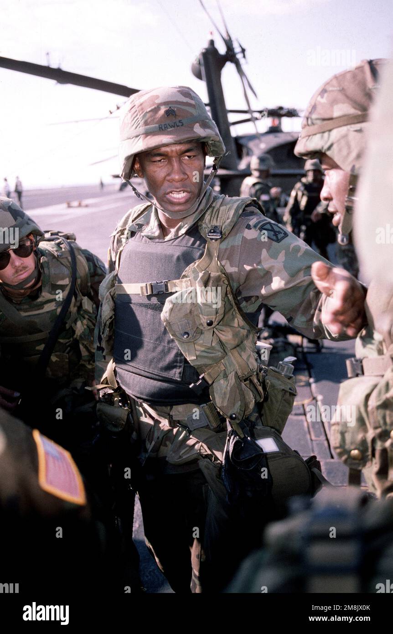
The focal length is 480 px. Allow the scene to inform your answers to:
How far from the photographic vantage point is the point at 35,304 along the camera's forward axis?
2.76m

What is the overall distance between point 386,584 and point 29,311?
7.29 feet

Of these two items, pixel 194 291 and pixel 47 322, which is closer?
pixel 194 291

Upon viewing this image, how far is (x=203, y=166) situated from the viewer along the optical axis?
2129 mm

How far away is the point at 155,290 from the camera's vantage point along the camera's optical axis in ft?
6.38

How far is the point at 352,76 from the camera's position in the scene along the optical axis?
1.29 metres

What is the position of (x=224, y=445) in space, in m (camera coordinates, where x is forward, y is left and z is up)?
(1.92, -0.11, -0.52)

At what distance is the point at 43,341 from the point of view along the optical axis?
2805 millimetres

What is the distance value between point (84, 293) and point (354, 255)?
15.9ft

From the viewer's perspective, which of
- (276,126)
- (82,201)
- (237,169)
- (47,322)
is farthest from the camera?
(82,201)

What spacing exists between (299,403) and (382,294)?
11.8 ft

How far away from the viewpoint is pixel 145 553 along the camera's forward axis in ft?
9.76

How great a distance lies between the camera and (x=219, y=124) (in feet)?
22.6

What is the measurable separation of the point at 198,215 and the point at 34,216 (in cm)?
2046

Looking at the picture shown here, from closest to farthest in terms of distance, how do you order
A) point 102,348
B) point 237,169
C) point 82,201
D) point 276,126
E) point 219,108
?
point 102,348, point 219,108, point 237,169, point 276,126, point 82,201

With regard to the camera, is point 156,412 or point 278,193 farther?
point 278,193

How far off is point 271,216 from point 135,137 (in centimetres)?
517

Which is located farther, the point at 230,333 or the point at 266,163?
the point at 266,163

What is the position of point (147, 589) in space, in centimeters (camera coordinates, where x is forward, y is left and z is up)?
(266, 27, -153)

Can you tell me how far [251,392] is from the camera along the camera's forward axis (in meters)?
1.96

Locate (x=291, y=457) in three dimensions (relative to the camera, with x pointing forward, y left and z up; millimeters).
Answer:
(1721, -342, -507)

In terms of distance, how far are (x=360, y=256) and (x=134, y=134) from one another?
122 cm

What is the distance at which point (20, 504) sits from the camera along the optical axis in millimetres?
1142
